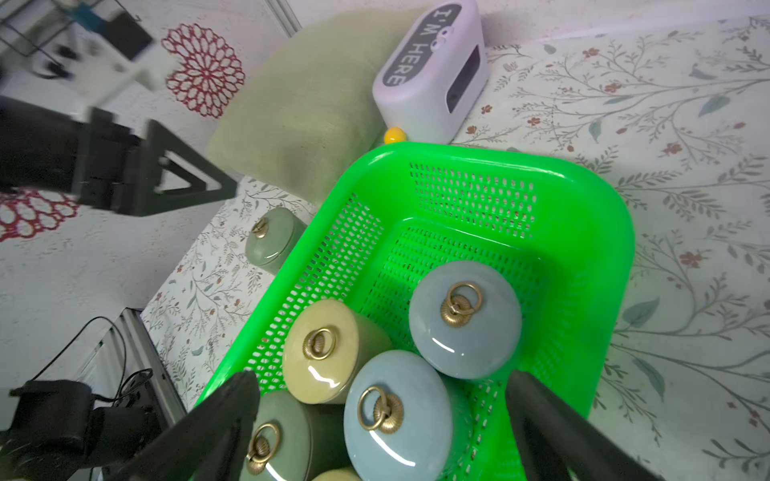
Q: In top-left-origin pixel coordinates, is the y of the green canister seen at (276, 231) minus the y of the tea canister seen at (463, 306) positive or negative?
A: negative
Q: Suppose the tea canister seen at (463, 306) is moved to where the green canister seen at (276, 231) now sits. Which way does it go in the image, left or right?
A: left
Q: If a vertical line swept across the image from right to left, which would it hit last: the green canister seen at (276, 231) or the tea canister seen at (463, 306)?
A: the green canister
